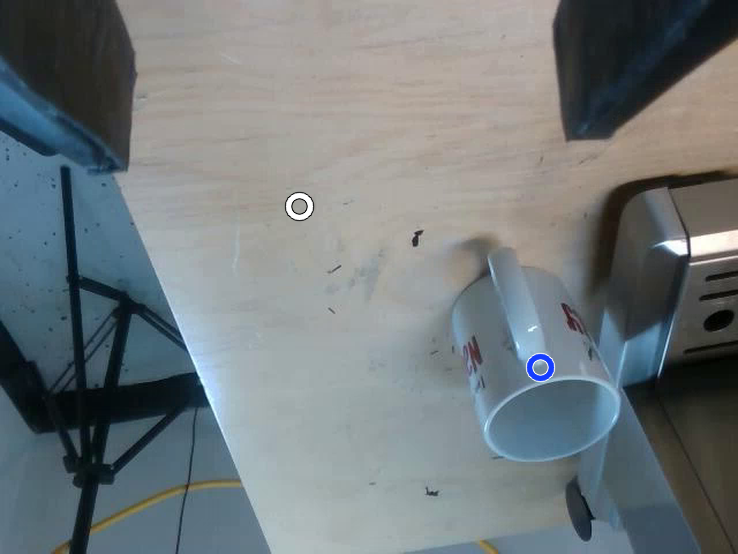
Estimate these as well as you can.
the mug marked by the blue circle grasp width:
3.1 inches
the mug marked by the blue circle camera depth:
15.7 inches
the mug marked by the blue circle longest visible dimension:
4.8 inches
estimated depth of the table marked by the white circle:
16.3 inches
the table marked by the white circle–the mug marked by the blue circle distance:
6.5 inches
